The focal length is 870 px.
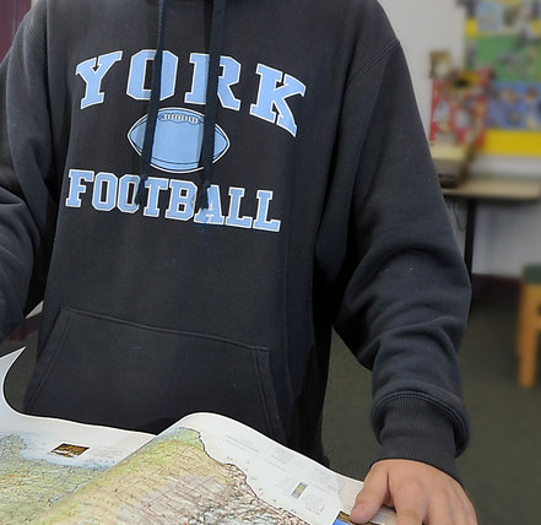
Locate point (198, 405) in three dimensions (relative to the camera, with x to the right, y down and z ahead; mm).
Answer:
(-53, 103, 640)

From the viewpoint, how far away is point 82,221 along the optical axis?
0.64 metres

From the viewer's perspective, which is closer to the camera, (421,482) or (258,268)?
(421,482)

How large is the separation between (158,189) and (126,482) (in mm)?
269

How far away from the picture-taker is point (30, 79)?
643mm

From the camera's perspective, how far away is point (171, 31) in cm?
63

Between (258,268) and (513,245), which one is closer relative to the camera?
(258,268)

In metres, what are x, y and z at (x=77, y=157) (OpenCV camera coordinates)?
(-0.14, -0.08, 0.64)

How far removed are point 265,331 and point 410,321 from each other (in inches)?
4.4

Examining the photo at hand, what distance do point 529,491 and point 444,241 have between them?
156 centimetres

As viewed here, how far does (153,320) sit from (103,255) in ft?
0.20

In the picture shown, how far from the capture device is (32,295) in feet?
2.23

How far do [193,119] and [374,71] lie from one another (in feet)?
0.44

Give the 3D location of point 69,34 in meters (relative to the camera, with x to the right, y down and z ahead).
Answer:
(-0.15, -0.17, 0.65)

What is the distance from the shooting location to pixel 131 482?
0.41m

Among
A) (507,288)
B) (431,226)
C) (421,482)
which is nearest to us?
(421,482)

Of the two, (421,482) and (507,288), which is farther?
(507,288)

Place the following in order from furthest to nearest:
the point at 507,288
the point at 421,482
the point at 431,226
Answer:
the point at 507,288, the point at 431,226, the point at 421,482

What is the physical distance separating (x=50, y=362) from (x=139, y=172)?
0.53 ft

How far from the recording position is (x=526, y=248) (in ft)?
11.4

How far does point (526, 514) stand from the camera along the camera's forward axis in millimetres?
1896

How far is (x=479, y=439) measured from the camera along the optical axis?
223 cm

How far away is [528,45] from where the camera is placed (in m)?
3.04
